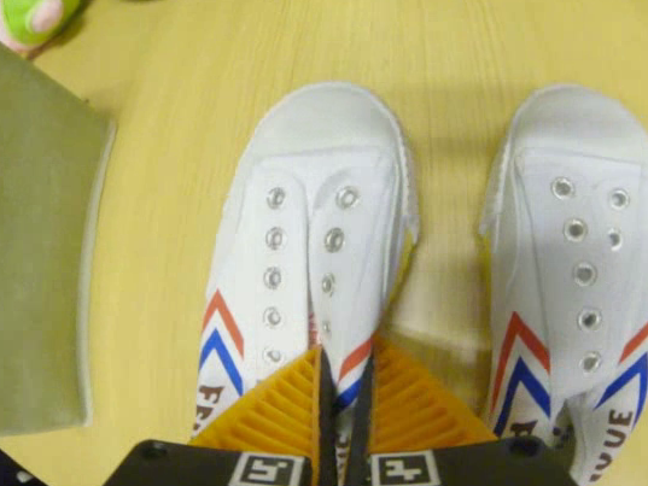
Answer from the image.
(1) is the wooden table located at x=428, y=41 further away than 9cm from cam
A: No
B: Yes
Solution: B
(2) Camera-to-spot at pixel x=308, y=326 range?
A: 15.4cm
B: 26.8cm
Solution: A
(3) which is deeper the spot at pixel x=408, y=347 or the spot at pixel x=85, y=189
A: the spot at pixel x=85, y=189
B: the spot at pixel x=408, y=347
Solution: A
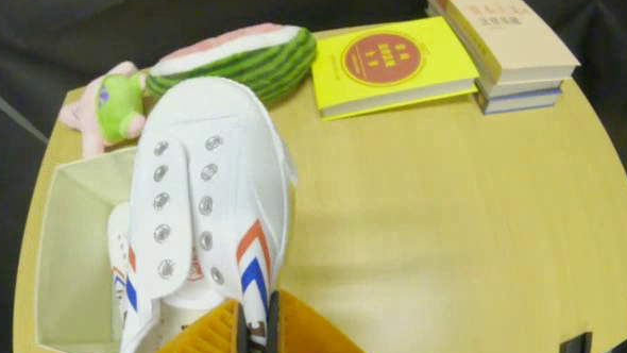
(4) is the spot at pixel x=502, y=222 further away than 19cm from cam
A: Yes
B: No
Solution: A
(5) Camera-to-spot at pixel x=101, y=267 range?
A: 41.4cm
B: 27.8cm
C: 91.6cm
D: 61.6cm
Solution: A
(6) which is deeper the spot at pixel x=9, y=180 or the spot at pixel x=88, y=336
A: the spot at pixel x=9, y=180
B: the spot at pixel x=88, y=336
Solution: A
